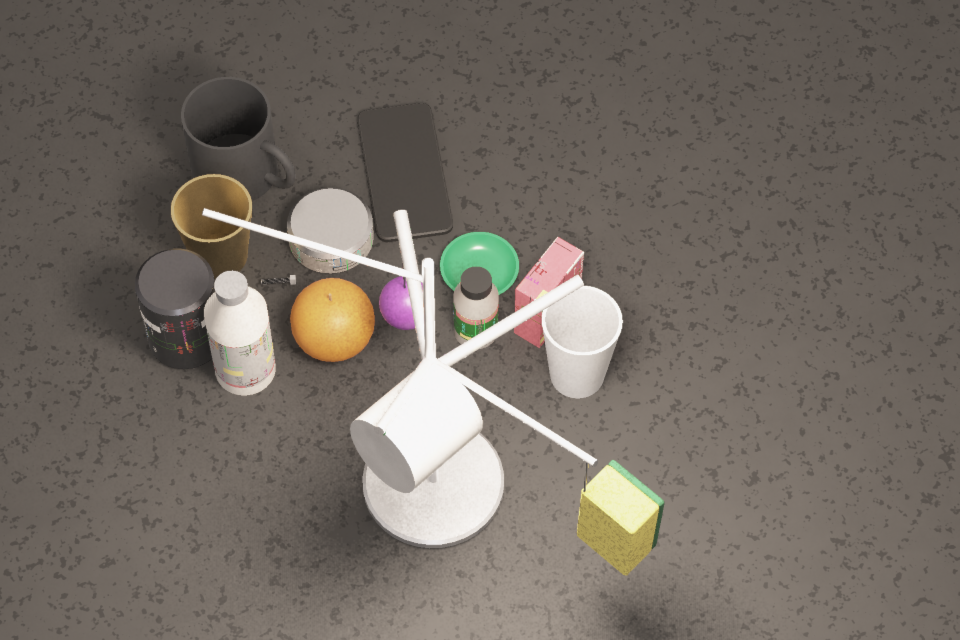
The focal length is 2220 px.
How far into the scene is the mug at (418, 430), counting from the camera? 1.84 m
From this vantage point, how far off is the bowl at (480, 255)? 2.22 m
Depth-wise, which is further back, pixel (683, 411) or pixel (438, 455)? Pixel (683, 411)
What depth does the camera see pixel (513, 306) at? 2.20 m
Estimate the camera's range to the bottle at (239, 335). 2.05 m
